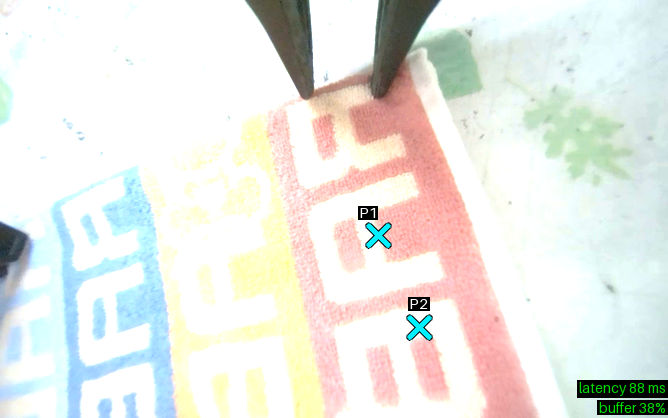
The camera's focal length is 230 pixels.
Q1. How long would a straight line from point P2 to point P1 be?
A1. 31 mm

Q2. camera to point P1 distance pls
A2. 84 mm

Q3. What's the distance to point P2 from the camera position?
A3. 77 mm

